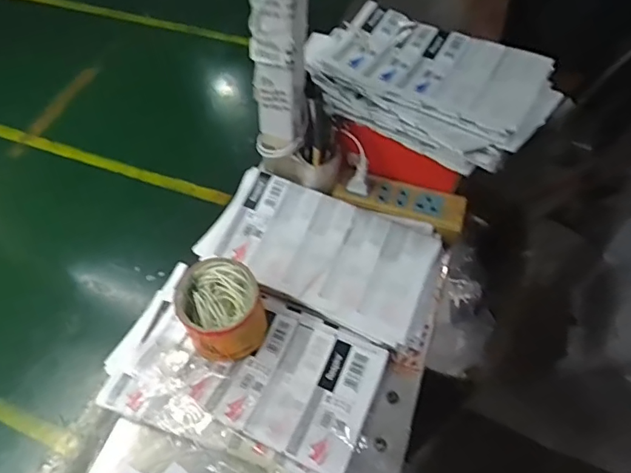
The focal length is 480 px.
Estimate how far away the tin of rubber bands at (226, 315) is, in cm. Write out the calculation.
Edges: (219, 256), (219, 362)
Real size ≈ 10.7 cm
Apparent size = 362 − 256 = 106 px
Distance = focal length × real size / apparent size = 480 × 10.7 / 106 = 48.5 cm
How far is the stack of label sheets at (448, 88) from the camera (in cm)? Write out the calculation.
Edges: (304, 46), (543, 124)
Real size ≈ 30.4 cm
Apparent size = √((543 − 304)² + (124 − 46)²) = 251 px
Distance = focal length × real size / apparent size = 480 × 30.4 / 251 = 58.1 cm
